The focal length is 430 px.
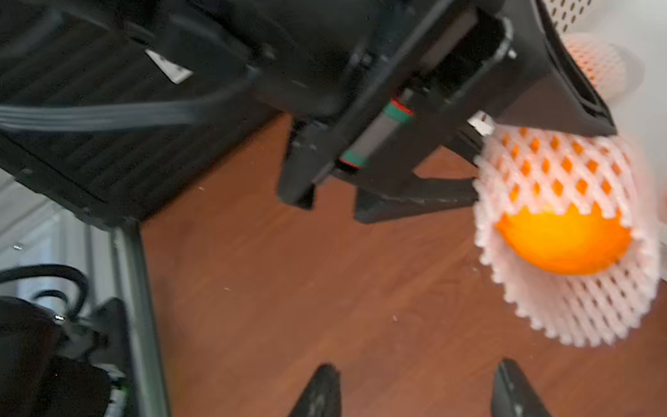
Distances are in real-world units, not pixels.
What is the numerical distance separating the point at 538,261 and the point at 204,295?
37.1 cm

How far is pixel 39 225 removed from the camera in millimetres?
631

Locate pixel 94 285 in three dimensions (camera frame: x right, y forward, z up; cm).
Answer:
(-24.4, 53.3, -7.0)

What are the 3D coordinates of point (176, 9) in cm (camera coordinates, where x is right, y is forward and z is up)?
(-3.7, 10.7, 4.5)

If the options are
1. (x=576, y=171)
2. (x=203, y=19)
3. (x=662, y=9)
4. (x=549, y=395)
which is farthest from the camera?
(x=662, y=9)

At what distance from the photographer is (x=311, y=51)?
11.0 cm

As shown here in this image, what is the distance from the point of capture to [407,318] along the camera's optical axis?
13.88 inches

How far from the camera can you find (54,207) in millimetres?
629

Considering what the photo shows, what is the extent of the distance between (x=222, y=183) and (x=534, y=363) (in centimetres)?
37.3

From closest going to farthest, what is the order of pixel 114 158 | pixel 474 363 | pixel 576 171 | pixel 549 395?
pixel 576 171 < pixel 549 395 < pixel 474 363 < pixel 114 158

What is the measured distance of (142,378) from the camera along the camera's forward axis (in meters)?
0.443

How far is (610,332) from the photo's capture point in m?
0.147

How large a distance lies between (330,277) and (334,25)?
311 mm

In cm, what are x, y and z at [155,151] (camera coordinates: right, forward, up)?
(-18.1, 50.1, 6.1)

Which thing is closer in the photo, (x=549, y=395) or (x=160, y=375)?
(x=549, y=395)

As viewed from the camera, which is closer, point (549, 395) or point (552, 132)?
point (552, 132)

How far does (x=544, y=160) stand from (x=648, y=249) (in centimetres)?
4.7

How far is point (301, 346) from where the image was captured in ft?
1.269

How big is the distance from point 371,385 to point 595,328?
22.1cm

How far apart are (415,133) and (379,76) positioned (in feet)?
0.078

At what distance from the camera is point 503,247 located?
0.150 meters

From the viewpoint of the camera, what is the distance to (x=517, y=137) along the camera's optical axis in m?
0.145

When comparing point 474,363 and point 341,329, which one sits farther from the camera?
point 341,329
